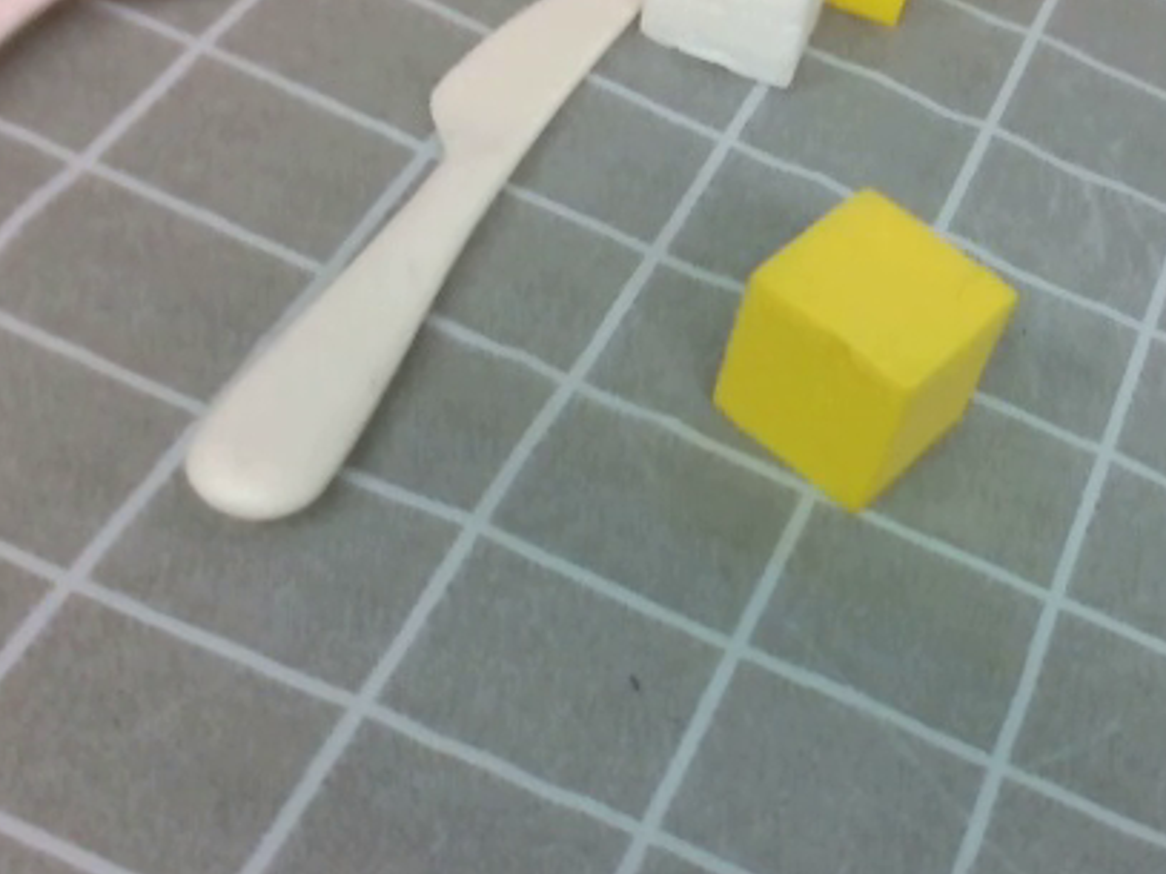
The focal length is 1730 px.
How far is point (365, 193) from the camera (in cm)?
33.1
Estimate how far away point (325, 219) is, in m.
0.325
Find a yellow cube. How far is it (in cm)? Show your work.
Position in the image: (860, 345)
Edges: (774, 454), (938, 237)
Size in the image = √((938 - 774)² + (454 - 237)²) = 272 px
Physical size ≈ 4.9 cm
Depth = focal length · physical size / size in the image = 1730 · 4.9 / 272 = 31.2 cm
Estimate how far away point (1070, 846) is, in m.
0.288
